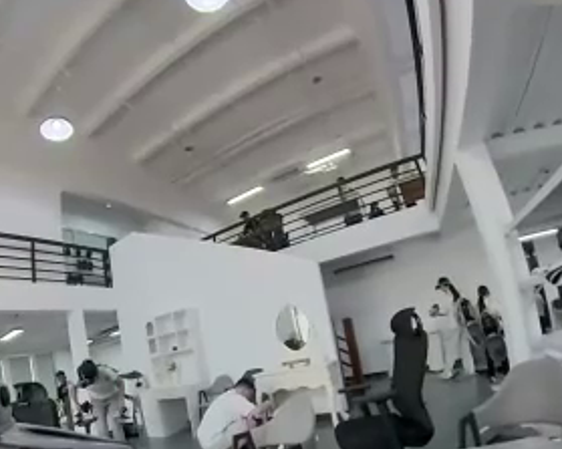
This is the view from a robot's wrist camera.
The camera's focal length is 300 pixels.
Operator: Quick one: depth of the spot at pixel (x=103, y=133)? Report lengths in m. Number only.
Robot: 6.616
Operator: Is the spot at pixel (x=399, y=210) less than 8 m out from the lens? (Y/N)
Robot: Y.
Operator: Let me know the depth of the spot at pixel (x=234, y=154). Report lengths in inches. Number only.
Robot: 326.3
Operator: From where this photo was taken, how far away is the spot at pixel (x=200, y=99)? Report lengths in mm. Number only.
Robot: 6711
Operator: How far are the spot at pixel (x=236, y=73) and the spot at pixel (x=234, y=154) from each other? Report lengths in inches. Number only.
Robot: 91.7
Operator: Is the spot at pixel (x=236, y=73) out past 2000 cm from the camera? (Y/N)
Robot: N.
